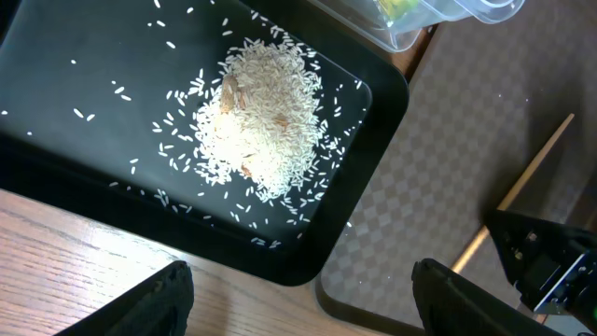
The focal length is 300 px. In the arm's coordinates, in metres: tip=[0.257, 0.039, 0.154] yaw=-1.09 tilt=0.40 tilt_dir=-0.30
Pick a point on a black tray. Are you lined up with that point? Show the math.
Black tray: at (62, 162)
Spot straight below the gripper: (243, 175)
Error right in the image ≈ -0.127 m
Error up in the image ≈ 0.016 m
Image right, in the arm's axes = (cos(yaw), sin(yaw)) = (cos(-1.09), sin(-1.09)) = (0.462, -0.887)
Image up, in the arm's axes = (-sin(yaw), cos(yaw)) = (0.887, 0.462)
Move = error right × image right + error up × image up = -0.127 × (0.462, -0.887) + 0.016 × (0.887, 0.462) = (-0.044, 0.120) m
Goal = tip + move = (0.257, 0.039) + (-0.044, 0.120) = (0.213, 0.159) m
Length of the move = √((-0.044)² + 0.120²) = 0.128 m
Lined up (within 0.02 m)? 0.128 ≥ 0.02, so no
